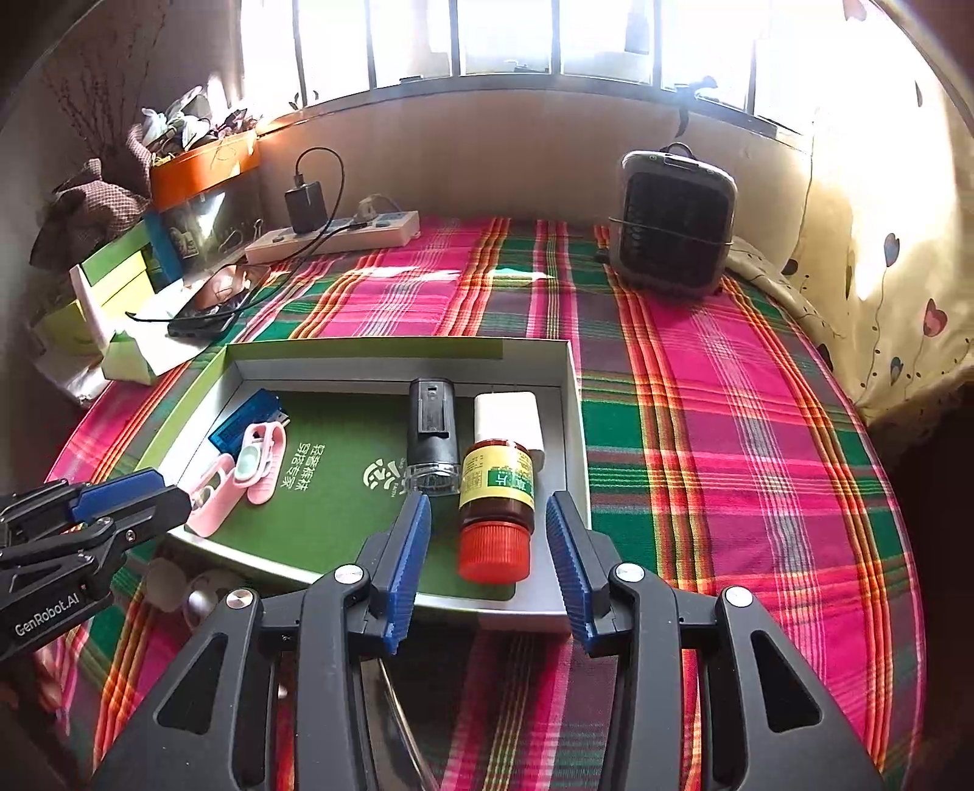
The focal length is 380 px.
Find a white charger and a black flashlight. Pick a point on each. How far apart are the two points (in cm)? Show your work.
White charger: pixel (508, 417), depth ≈ 18.3 cm
Black flashlight: pixel (430, 435), depth ≈ 17.5 cm
Difference across the image ≈ 3.8 cm
Depth difference = 18.3 − 17.5 = 0.8 cm
Distance = √(difference across the image² + depth difference²) = √(3.8² + 0.8²) = 3.9 cm
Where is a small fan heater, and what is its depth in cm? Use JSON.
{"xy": [672, 223], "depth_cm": 27.1}
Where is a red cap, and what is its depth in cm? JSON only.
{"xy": [494, 553], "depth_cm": 12.7}
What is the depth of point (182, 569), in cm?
14.1
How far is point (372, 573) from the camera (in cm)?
7.8
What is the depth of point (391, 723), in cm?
9.7
